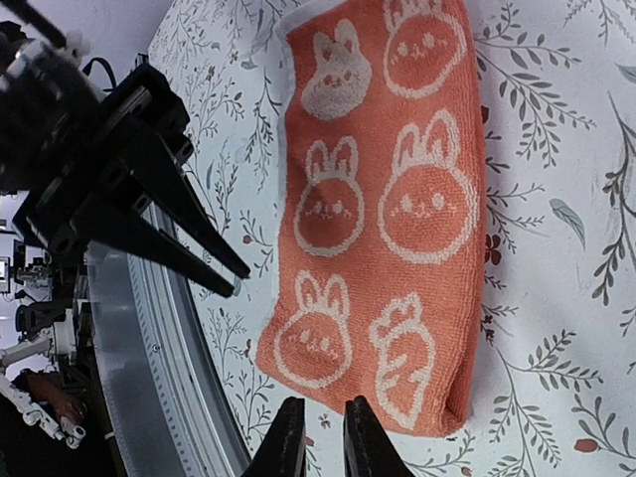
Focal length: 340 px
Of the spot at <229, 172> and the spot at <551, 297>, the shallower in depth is the spot at <551, 297>.
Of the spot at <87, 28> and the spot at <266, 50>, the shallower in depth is the spot at <266, 50>.
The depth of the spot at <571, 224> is 11.2 centimetres.
